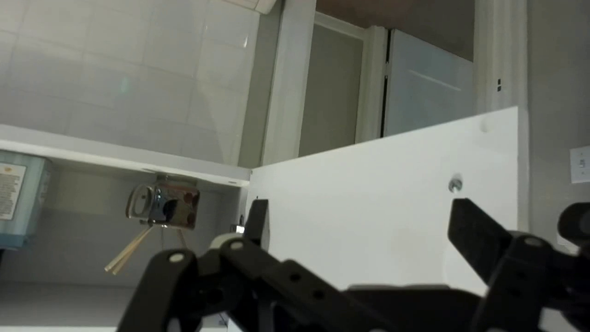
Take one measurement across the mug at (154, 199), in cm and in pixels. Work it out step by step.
Physical size ≈ 9.7 cm
Edges: (130, 195), (196, 206)
Apparent size = √((196 − 130)² + (206 − 195)²) = 67 px
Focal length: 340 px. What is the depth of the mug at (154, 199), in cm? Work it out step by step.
Depth = focal length × physical size / apparent size = 340 × 9.7 / 67 = 49.2 cm
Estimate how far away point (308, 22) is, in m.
0.927
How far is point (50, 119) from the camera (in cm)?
68.0
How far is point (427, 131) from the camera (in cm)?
24.2
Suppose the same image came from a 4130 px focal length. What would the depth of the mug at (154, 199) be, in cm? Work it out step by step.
Depth = focal length × physical size / apparent size = 4130 × 9.7 / 67 = 597.9 cm
